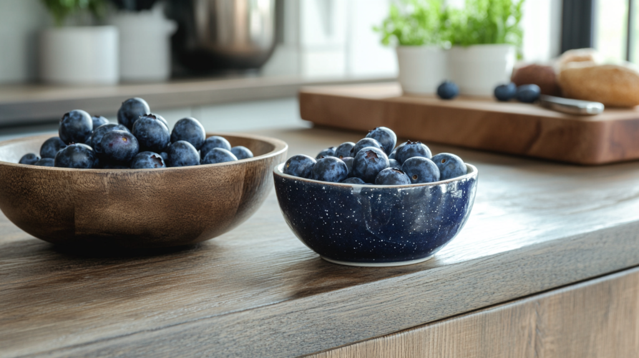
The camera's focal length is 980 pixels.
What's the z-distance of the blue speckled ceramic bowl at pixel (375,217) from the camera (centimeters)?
About 48.5 cm from the camera.
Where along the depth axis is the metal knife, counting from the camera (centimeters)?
Somewhere near 78.5 cm.
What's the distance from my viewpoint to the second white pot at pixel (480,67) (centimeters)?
About 96.5 cm.
